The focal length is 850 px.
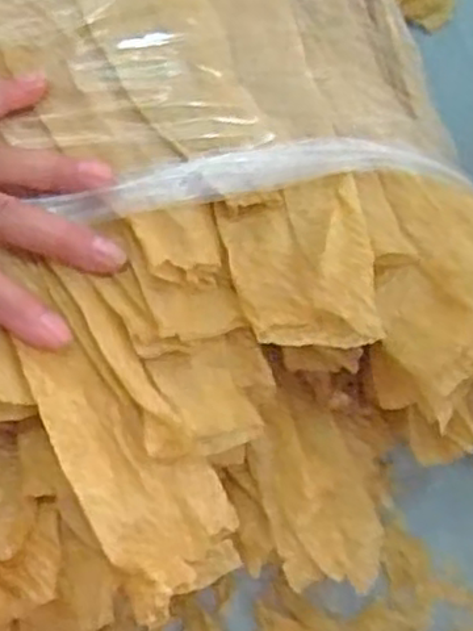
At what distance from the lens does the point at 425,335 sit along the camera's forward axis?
0.353 metres

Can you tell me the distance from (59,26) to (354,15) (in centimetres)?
15.4

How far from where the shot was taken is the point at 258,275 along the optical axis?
35.4cm

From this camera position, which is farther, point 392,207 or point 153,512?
point 392,207

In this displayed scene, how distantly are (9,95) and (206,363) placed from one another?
15.5cm

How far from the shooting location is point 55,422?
33.2 centimetres

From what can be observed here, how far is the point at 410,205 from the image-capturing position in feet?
1.230

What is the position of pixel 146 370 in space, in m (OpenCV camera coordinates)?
(-0.037, 0.022, 0.343)

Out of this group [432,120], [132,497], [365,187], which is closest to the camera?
[132,497]

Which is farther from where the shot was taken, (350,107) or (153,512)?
(350,107)

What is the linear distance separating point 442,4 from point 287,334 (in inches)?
13.06

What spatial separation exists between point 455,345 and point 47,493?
177 millimetres

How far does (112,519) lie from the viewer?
1.065 ft

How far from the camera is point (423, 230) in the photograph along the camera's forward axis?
0.369m

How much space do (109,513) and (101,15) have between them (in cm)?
23.0

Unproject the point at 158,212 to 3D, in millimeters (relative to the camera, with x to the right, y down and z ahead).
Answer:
(-33, -44, 356)

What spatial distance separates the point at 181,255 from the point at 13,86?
0.121m

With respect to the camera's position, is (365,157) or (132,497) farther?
(365,157)

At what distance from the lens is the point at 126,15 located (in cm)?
39.5

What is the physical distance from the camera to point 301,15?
417 millimetres

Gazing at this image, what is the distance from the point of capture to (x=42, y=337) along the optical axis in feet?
1.104

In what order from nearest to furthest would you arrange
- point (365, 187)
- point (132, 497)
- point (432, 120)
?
point (132, 497), point (365, 187), point (432, 120)

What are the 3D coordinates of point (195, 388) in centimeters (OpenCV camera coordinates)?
(-1.7, 2.9, 34.4)
